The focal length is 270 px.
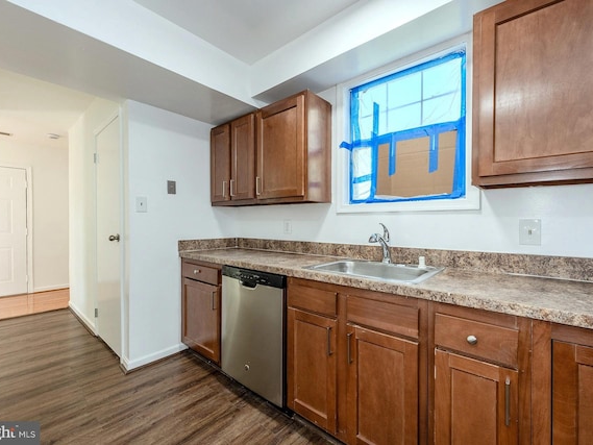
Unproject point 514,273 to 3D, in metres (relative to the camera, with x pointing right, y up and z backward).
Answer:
(1.15, -0.27, -1.41)

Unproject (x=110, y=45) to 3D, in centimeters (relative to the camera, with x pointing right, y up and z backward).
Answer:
(-105, 100, -156)

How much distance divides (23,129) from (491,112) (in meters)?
5.51

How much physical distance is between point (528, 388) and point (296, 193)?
5.15 ft

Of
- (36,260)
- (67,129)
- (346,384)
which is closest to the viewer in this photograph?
(346,384)

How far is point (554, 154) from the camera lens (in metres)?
1.09

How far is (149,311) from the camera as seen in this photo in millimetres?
2367

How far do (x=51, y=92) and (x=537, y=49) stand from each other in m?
3.86

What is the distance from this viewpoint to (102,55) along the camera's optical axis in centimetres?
166

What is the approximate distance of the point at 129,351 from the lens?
88.3 inches

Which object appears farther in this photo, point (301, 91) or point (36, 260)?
point (36, 260)

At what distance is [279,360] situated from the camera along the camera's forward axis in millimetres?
1688

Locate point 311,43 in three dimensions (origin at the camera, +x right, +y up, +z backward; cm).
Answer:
(10, 126, -192)

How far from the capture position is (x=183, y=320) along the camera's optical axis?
254cm

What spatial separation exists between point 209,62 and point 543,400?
2.61 metres

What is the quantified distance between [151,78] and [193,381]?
224 cm

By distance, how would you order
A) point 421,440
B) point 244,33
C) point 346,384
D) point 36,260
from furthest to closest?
point 36,260, point 244,33, point 346,384, point 421,440

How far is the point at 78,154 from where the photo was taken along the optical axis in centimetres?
354

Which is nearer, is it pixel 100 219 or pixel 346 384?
pixel 346 384

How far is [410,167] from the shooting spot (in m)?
1.86

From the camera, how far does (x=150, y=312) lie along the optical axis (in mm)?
2375

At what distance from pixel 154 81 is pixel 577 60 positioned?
2328 millimetres

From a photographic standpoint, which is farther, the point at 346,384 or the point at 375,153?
the point at 375,153
